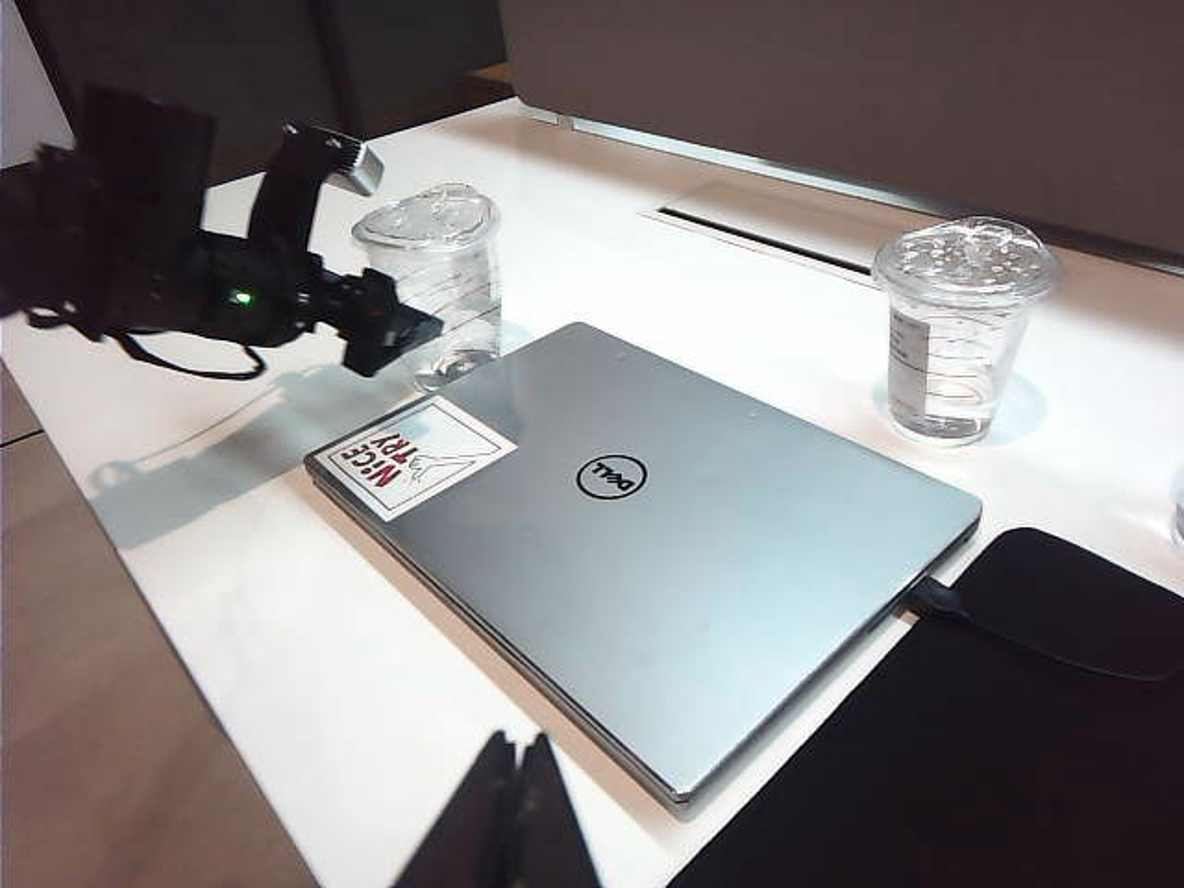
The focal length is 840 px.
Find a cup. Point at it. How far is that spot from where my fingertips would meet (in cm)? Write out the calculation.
Where the fingertips would meet: pixel (524, 768), depth ≈ 9.6 cm
Cup: pixel (964, 282), depth ≈ 44.6 cm
Forward = object depth - fingertip depth = 44.6 - 9.6 = 35.0 cm
Right of the fingertips ≈ 20.0 cm
Down from the fingertips ≈ -12.1 cm
Total distance = √(forward² + right² + down²) = √(35.0² + 20.0² + (-12.1)²) = 42.1 cm
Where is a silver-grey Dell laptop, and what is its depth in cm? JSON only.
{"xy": [655, 537], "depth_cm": 43.2}
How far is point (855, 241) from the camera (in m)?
0.76
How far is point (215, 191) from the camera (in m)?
1.03
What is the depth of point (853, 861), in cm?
30.1
